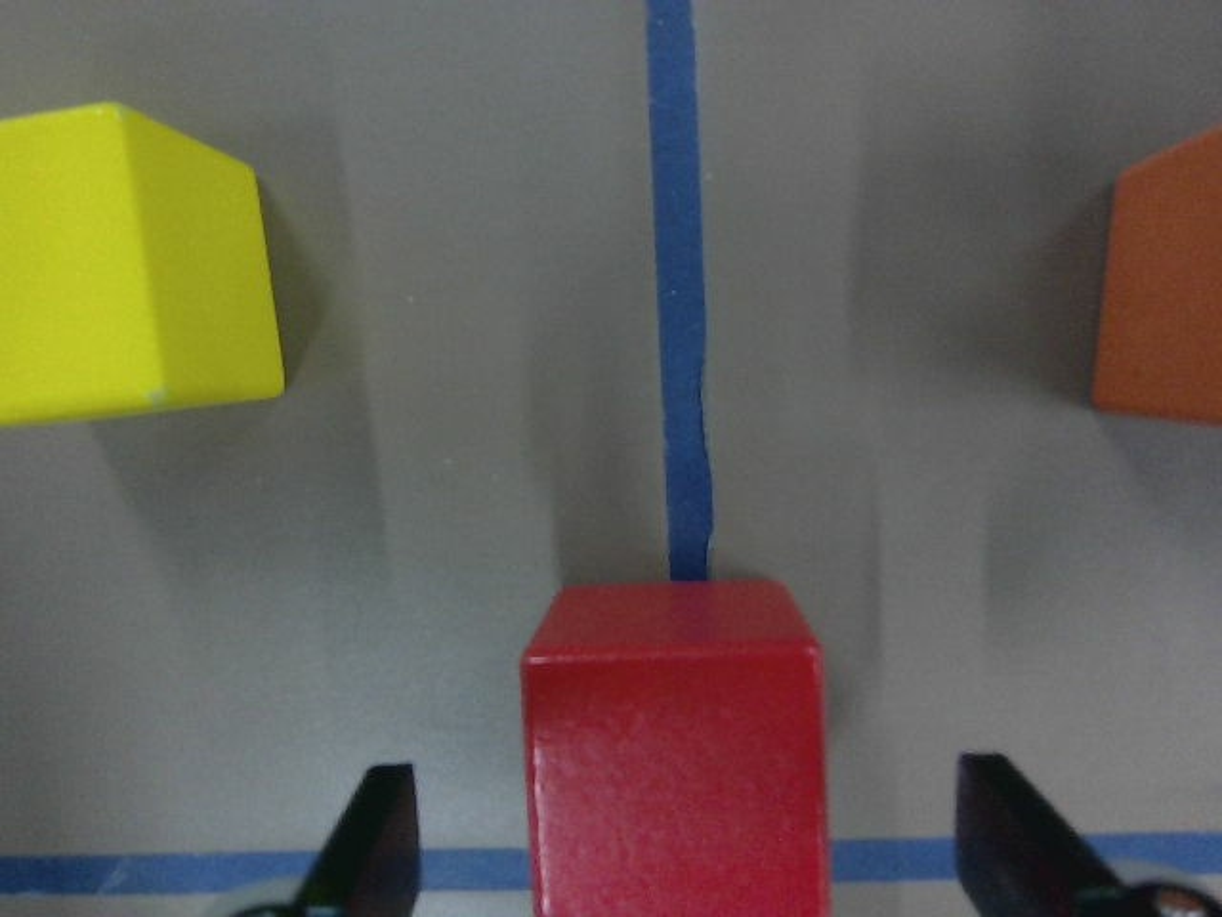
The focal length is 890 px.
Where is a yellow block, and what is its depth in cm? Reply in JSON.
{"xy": [138, 310], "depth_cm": 14.6}
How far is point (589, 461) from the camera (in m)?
0.192
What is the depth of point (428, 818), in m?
0.203
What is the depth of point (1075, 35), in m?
0.177
